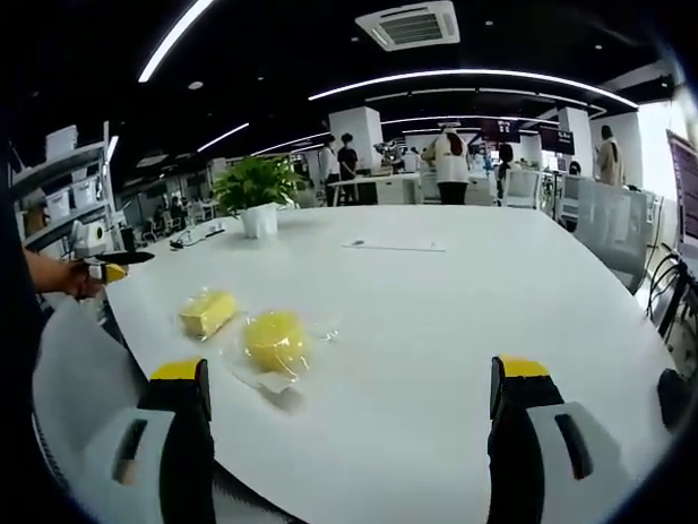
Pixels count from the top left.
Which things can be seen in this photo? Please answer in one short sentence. A white table, two wrapped yellow items, a potted plant, shelves, chairs, gripper jaws and several people are in view.
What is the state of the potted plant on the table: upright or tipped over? Standing upright
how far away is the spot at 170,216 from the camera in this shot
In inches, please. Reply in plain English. It's 185.9 inches away.
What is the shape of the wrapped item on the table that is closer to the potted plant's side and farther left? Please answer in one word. Rectangular
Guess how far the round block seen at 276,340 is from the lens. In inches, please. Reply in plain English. It's 10.2 inches away.
